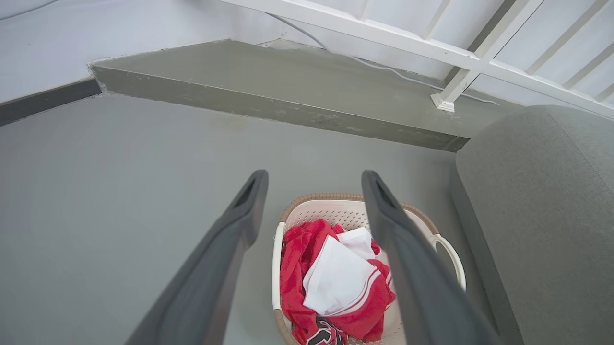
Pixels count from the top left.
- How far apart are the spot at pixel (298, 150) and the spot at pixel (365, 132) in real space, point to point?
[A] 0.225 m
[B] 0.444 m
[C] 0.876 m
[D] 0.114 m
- A
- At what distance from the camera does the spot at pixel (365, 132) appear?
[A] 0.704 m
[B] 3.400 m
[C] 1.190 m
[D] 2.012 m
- A
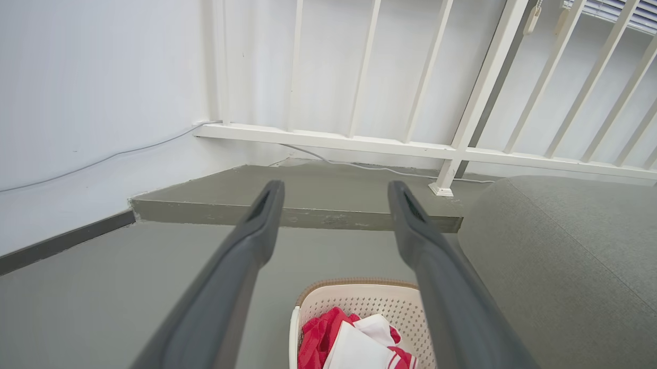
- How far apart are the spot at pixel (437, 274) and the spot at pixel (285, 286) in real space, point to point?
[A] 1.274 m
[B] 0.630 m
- B
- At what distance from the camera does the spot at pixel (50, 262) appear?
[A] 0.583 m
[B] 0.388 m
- A
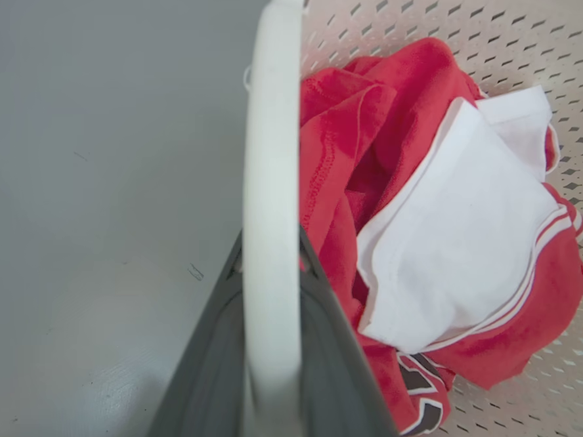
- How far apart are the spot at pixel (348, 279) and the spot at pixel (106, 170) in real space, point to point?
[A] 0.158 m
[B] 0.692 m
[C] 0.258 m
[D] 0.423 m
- A
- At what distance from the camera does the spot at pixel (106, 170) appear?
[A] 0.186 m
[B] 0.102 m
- A
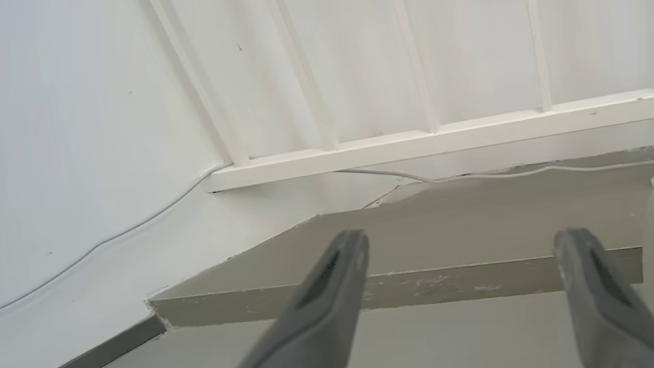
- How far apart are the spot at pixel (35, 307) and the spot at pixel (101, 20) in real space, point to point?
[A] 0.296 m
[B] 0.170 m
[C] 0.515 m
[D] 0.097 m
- C
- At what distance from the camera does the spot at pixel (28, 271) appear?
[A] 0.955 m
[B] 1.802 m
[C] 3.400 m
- A
